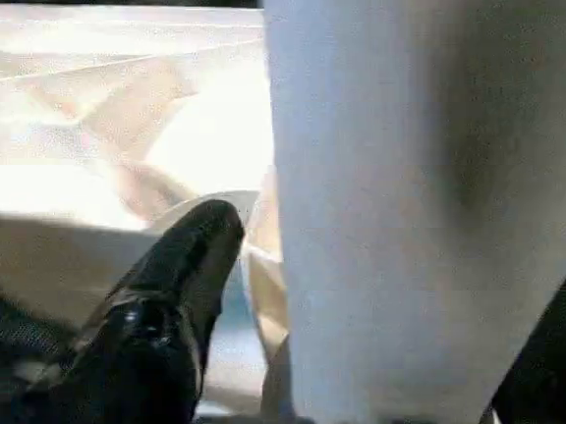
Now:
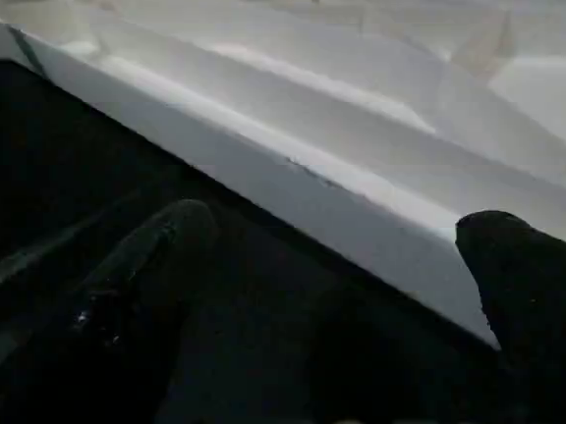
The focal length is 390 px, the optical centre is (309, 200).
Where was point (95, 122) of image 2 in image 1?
out of view
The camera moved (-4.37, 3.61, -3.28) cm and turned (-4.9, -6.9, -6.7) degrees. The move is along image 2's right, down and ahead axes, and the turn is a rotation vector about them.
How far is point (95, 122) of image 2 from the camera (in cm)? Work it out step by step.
In image 1: out of view, so can't triangulate
Depth by eye ~ 20.5 cm
